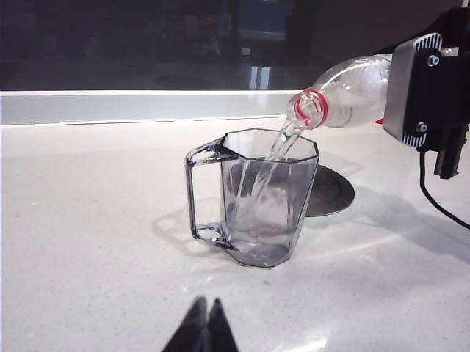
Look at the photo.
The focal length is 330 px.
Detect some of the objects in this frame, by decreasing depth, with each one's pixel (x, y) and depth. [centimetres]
- black round disc: [331, 193], 42.4 cm
- clear glass mug: [264, 203], 26.1 cm

